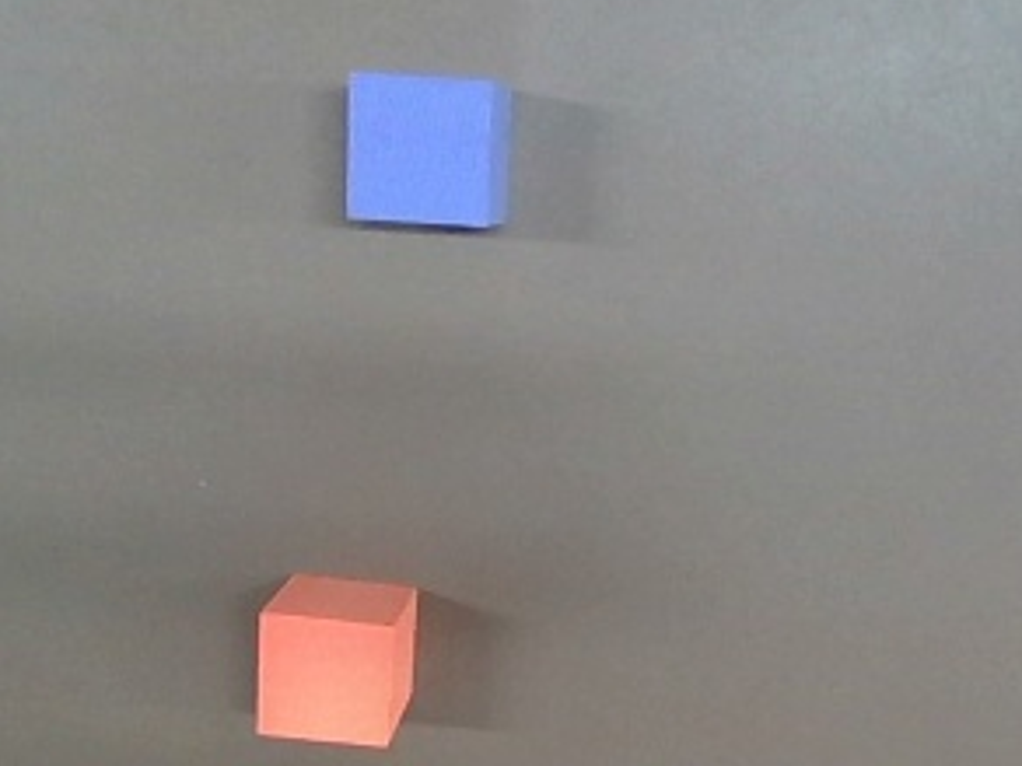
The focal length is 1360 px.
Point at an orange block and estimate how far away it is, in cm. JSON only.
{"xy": [334, 631], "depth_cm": 61.5}
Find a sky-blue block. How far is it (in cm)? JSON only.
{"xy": [428, 138], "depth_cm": 56.2}
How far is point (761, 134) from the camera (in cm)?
61.4
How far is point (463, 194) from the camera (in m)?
0.566
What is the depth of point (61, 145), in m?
0.624
